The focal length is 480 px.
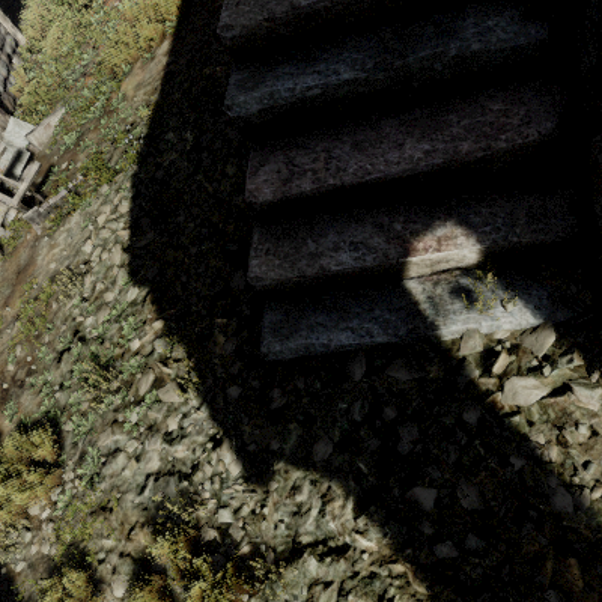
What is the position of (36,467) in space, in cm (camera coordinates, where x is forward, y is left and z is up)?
(437, 238, -151)

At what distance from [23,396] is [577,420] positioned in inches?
203

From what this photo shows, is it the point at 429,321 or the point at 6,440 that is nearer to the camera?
the point at 429,321

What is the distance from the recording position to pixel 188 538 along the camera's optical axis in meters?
3.45

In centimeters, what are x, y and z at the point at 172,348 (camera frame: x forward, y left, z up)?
(449, 118, -45)

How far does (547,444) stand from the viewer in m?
2.79

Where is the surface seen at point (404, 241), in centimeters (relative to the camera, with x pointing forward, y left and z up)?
(344, -74, 41)

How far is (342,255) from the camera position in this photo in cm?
357

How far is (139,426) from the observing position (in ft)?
14.0

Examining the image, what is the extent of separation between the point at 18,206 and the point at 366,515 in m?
5.68

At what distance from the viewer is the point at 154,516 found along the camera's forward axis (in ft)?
12.5

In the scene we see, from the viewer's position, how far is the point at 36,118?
7.66 metres

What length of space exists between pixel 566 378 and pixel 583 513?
806 millimetres

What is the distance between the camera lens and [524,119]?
3.18 m

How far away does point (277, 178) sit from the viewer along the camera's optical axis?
3.79 metres

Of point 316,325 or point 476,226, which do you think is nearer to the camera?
point 476,226

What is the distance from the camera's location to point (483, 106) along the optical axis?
3368mm

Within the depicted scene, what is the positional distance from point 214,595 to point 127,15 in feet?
24.0

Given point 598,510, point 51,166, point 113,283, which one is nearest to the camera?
point 598,510

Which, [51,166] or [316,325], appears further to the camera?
[51,166]

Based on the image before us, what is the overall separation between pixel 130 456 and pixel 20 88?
6932 millimetres

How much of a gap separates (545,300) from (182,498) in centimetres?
304

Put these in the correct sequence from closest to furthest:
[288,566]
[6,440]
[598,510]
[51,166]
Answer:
[598,510]
[288,566]
[6,440]
[51,166]
